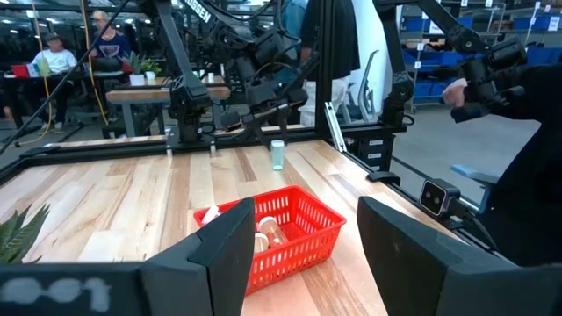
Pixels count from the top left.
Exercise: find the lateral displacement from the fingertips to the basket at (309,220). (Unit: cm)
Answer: That's 2.5cm right.
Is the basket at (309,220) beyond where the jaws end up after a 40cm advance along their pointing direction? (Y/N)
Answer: N
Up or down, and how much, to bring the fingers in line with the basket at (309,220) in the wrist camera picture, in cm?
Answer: Target offset 15.4cm down.
